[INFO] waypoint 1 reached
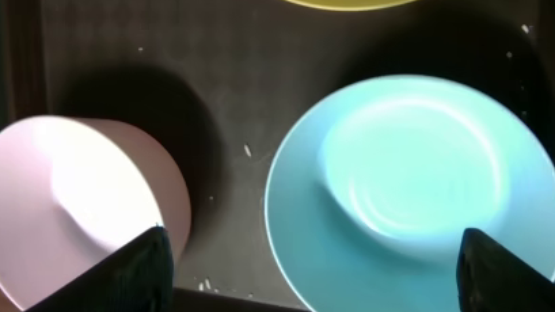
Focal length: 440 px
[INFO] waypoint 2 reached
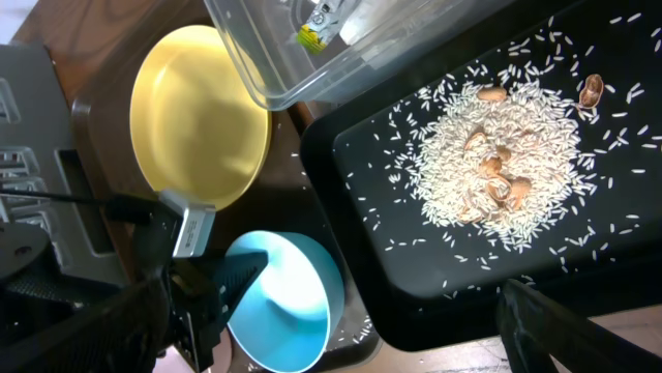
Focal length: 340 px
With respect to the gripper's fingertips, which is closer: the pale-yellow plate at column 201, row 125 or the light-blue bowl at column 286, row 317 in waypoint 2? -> The light-blue bowl.
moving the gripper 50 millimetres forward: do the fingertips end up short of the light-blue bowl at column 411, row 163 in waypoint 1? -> Yes.
